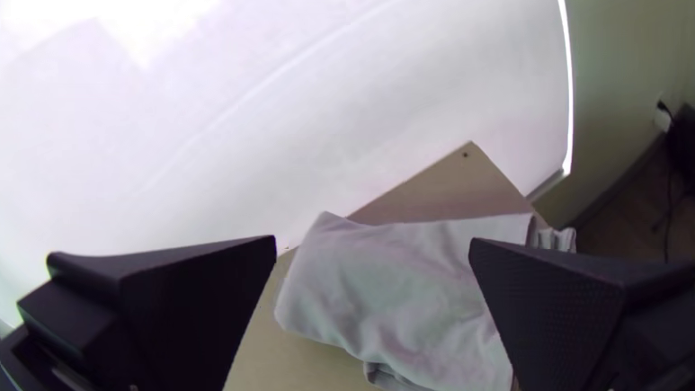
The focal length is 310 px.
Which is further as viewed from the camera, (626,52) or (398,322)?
(626,52)

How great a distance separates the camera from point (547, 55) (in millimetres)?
386

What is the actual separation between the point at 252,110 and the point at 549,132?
21.34 inches

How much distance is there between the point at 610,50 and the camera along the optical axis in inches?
16.07

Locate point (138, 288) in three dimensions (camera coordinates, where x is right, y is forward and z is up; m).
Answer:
(-0.041, 0.049, -0.019)

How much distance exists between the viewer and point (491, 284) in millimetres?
89

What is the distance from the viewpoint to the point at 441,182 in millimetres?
394

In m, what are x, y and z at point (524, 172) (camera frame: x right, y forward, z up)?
(0.368, 0.569, 0.043)

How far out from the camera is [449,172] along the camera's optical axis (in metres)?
0.396

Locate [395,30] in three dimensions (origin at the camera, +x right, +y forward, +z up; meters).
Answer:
(0.054, 0.323, 0.194)

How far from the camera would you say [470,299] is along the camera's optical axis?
0.839 feet

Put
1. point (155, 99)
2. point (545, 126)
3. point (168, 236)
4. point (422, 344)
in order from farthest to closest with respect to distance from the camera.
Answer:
point (545, 126)
point (168, 236)
point (155, 99)
point (422, 344)

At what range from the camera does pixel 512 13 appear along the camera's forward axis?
329mm

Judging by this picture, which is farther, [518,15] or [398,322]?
[518,15]

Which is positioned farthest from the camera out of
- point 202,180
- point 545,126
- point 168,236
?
point 545,126

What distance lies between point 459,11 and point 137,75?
0.403 meters

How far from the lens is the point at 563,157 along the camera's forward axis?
1.928 feet

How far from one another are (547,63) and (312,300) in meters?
0.500

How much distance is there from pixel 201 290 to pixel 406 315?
248 mm

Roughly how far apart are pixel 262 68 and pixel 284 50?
0.033 metres

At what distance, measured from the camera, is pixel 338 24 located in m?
0.306

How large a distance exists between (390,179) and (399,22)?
0.232 metres

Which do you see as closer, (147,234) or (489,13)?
(489,13)
